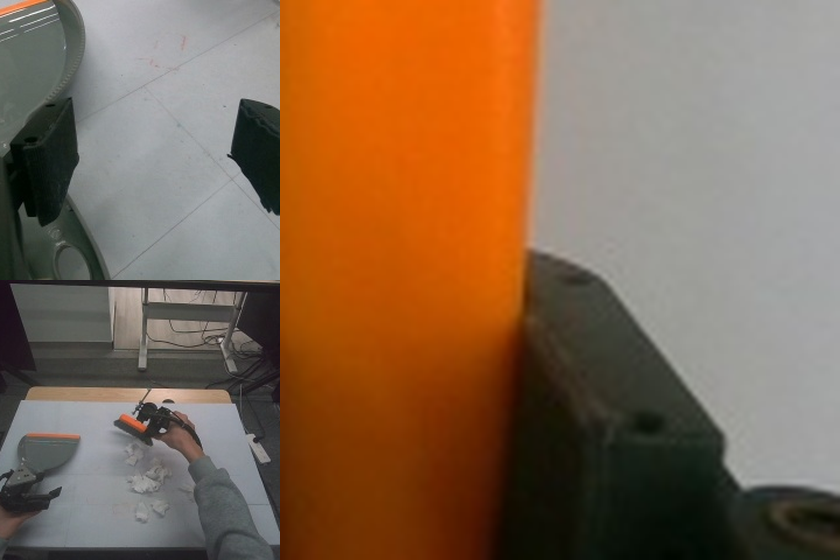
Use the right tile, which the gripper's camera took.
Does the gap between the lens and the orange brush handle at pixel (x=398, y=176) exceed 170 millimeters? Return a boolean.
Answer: false
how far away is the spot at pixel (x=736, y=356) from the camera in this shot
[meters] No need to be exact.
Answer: about 0.19 meters
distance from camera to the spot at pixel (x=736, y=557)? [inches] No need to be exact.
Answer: about 3 inches
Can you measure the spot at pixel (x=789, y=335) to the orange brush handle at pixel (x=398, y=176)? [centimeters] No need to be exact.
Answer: about 11 centimeters
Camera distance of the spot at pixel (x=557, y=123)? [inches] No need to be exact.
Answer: about 7 inches
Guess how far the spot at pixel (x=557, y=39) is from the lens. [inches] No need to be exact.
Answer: about 7 inches
